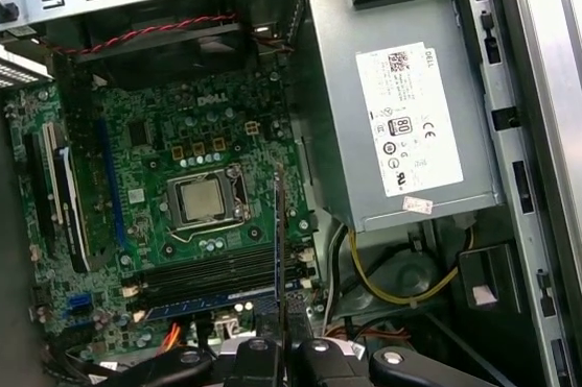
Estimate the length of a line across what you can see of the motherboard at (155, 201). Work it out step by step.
True size ≈ 24.1 cm
Edges: (25, 218), (301, 183)
Size in the image = √((301 − 25)² + (218 − 183)²) = 278 px
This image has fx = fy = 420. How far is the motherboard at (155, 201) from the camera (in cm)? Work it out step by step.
Depth = focal length × true size / size in the image = 420 × 24.1 / 278 = 36.4 cm
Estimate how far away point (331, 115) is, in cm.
22.5
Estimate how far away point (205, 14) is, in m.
0.223
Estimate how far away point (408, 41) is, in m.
0.222
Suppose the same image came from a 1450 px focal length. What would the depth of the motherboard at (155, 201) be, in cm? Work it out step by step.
Depth = focal length × true size / size in the image = 1450 × 24.1 / 278 = 125.7 cm
